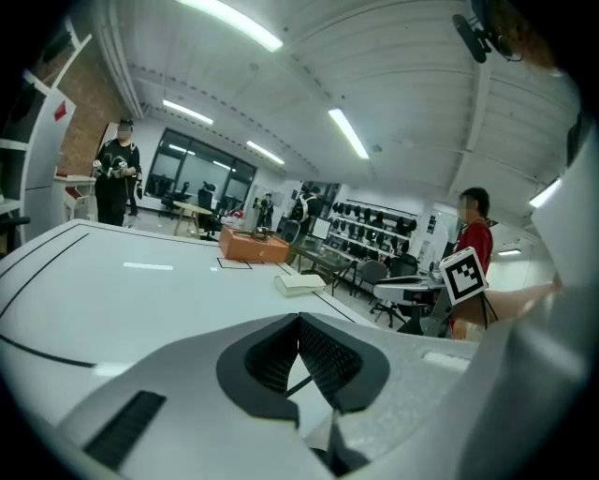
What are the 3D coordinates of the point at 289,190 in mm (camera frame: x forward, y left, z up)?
(5180, 336, 1913)

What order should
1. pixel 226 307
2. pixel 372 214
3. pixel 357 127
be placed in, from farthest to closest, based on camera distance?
pixel 372 214
pixel 357 127
pixel 226 307

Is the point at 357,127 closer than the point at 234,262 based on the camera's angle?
No

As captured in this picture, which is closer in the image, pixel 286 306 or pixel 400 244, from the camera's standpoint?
pixel 286 306

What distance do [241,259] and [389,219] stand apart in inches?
124.09

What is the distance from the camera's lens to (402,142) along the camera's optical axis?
5.724 feet

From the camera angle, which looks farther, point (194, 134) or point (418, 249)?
point (194, 134)

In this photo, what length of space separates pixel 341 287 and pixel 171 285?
2969mm

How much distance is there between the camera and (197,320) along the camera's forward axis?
17.0 centimetres

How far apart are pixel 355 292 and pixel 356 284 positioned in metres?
0.393

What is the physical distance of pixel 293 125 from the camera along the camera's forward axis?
248.6cm

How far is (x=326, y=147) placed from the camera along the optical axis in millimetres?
2957

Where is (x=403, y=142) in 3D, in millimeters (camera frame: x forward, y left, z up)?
(1732, -1741, 1624)

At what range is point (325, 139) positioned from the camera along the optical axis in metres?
2.639

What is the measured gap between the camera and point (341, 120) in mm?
1560

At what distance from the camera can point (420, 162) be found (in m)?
1.946

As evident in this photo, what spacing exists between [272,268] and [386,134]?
2.722 meters

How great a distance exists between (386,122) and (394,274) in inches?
98.76

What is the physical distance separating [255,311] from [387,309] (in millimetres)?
2572

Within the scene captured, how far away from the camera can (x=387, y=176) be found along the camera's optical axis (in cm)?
300.4

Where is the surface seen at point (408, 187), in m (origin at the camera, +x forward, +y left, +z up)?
(2.913, -2.775, 1.342)

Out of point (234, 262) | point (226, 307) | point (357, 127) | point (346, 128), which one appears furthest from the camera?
point (357, 127)

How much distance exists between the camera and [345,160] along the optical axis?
317.7 centimetres
